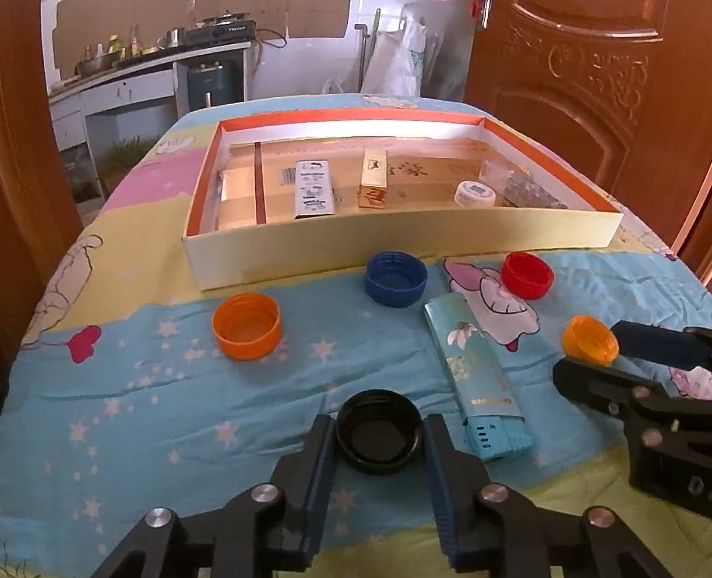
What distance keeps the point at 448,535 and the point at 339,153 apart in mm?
306

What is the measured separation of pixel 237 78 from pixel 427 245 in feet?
5.581

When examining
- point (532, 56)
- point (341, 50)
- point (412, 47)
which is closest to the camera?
point (532, 56)

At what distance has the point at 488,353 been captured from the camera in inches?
5.50

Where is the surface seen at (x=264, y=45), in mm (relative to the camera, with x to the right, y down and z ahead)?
(-521, -1354, 1593)

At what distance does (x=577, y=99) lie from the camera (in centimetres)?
59.8

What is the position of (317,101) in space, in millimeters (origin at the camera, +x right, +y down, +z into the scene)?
(-67, -312, 533)

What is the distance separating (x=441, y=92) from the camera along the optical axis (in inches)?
58.83

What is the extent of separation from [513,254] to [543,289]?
1.09 inches

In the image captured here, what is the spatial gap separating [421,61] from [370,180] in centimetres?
146.1

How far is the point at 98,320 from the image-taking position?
0.508ft

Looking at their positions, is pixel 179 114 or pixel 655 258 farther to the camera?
pixel 179 114

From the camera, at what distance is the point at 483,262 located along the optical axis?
20.0cm

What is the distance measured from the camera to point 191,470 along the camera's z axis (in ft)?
0.347

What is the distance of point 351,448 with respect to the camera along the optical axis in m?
0.115

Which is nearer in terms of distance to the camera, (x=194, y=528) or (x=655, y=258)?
(x=194, y=528)

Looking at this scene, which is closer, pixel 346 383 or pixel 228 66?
pixel 346 383

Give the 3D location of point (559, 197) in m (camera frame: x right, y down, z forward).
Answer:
(0.184, -0.090, 0.285)

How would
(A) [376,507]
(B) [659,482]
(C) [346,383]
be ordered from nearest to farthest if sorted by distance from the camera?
1. (B) [659,482]
2. (A) [376,507]
3. (C) [346,383]

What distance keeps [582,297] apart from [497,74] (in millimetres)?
956

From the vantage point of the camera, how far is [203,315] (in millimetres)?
162

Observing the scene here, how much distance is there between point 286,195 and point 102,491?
0.693 feet

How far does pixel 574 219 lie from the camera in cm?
20.9
